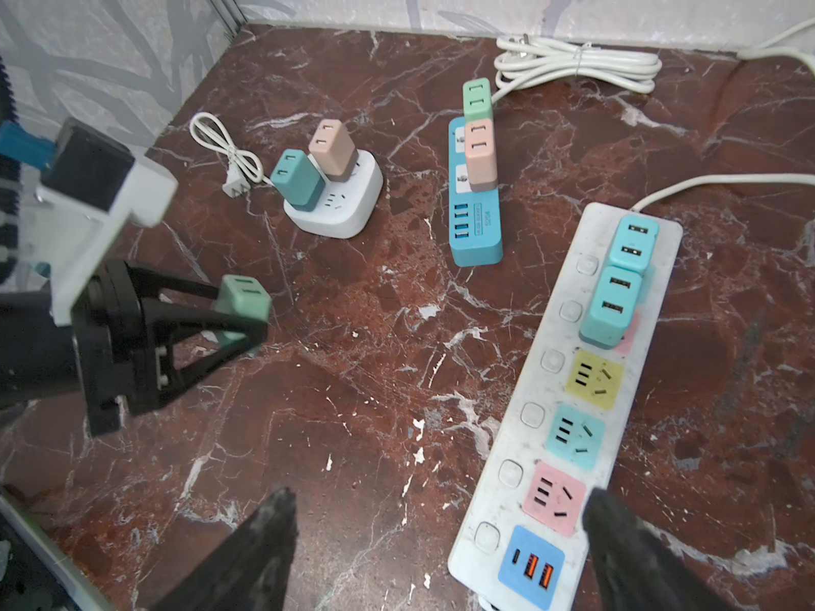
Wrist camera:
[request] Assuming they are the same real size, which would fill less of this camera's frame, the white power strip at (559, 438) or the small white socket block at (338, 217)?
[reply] The small white socket block.
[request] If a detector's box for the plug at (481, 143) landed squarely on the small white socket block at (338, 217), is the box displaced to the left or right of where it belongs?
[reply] Left.
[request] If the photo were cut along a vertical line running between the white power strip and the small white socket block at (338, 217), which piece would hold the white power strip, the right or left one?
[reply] Right.
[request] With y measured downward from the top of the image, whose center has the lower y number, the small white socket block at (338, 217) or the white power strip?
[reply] The small white socket block.
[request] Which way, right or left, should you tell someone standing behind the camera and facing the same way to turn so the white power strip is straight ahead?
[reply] Right.
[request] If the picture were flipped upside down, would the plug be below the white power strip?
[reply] Yes.
